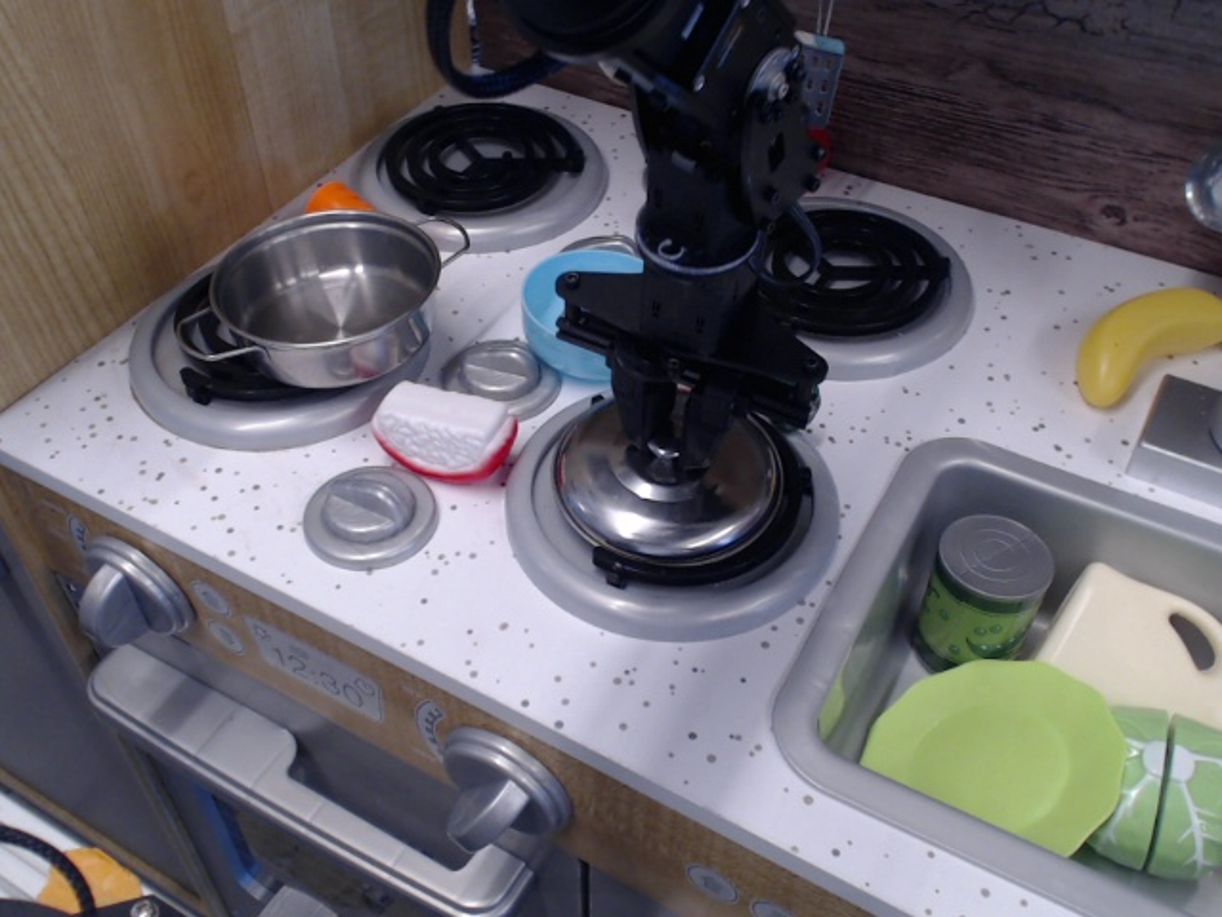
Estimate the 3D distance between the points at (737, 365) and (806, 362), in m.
0.024
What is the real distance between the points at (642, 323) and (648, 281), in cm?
2.1
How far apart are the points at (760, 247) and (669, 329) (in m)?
0.045
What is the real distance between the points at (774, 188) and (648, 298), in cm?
6.4
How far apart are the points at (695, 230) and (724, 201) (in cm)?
1.7
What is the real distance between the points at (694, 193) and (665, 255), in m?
0.024
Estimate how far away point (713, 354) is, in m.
0.403
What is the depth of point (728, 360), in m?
0.402
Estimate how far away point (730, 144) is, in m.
0.348
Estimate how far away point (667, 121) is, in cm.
36.1
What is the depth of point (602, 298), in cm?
41.7
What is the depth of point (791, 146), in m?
0.342
